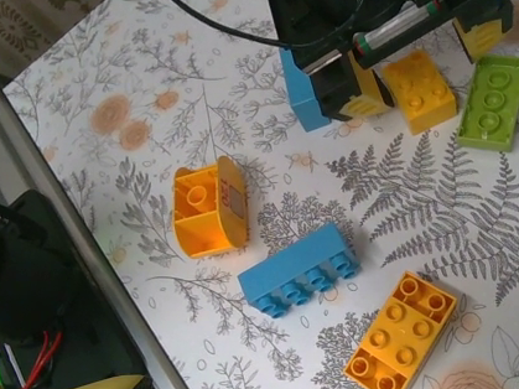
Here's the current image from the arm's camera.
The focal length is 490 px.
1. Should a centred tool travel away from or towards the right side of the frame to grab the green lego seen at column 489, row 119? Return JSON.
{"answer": "towards"}
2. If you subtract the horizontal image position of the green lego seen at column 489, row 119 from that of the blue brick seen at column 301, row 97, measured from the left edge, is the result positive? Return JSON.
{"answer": "no"}
